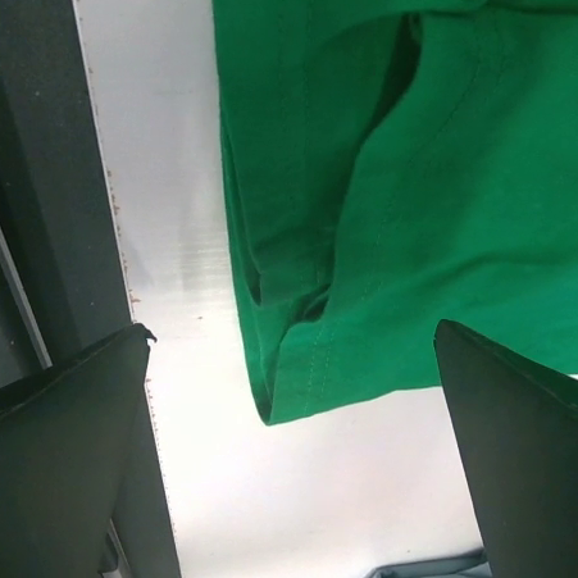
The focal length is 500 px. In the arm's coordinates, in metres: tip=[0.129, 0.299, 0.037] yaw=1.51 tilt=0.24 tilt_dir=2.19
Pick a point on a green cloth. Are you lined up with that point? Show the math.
Green cloth: pixel (465, 142)
Spot straight below the gripper: (284, 312)
Offset right in the picture ≈ 0.049 m
Offset up in the picture ≈ 0.052 m
Picture right, in the arm's axes = (cos(yaw), sin(yaw)) = (cos(1.51), sin(1.51)) = (0.061, 0.998)
Picture up, in the arm's axes = (-sin(yaw), cos(yaw)) = (-0.998, 0.061)
Move = offset right × picture right + offset up × picture up = 0.049 × (0.061, 0.998) + 0.052 × (-0.998, 0.061) = (-0.049, 0.052) m
Target = tip + move = (0.129, 0.299) + (-0.049, 0.052) = (0.080, 0.351) m
Length of the move = √((-0.049)² + 0.052²) = 0.071 m
Lined up (within 0.02 m)? 0.071 ≥ 0.02, so no
